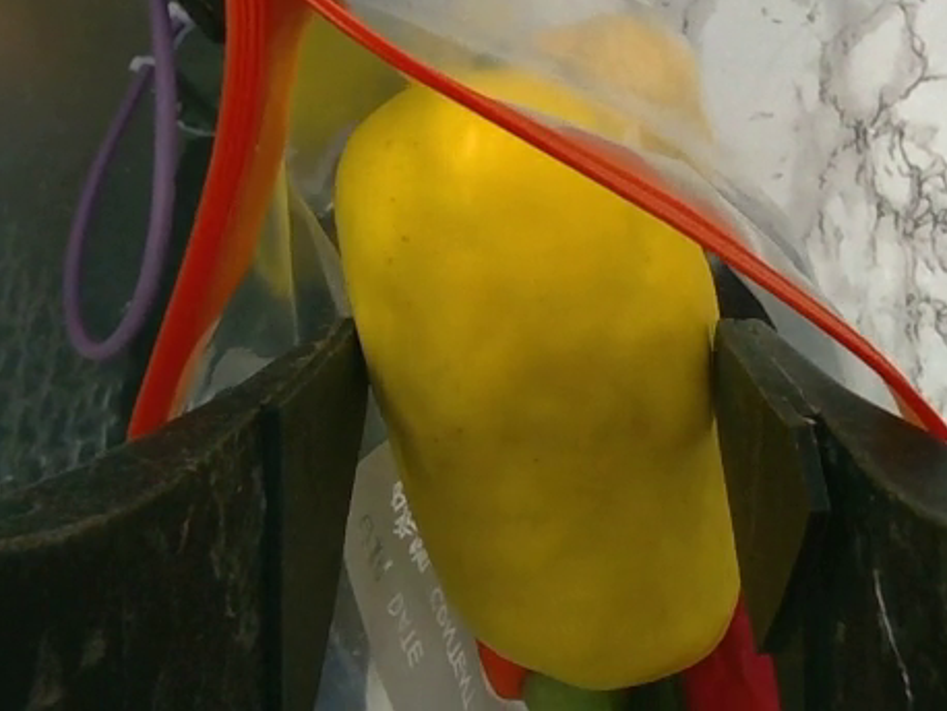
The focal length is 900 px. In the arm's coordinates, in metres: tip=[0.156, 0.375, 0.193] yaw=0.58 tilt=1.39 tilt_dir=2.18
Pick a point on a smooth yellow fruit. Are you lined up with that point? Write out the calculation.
Smooth yellow fruit: at (526, 290)
Spot straight below the gripper: (544, 335)
Error right in the image ≈ 0.004 m
Error up in the image ≈ -0.004 m
Image right, in the arm's axes = (cos(yaw), sin(yaw)) = (cos(0.58), sin(0.58)) = (0.836, 0.548)
Image up, in the arm's axes = (-sin(yaw), cos(yaw)) = (-0.548, 0.836)
Move = error right × image right + error up × image up = 0.004 × (0.836, 0.548) + (-0.004) × (-0.548, 0.836) = (0.006, -0.001) m
New position = tip + move = (0.156, 0.375) + (0.006, -0.001) = (0.162, 0.374) m
Distance to move = √(0.006² + (-0.001)²) = 0.006 m
Lined up (within 0.02 m)? 0.006 < 0.02, so yes
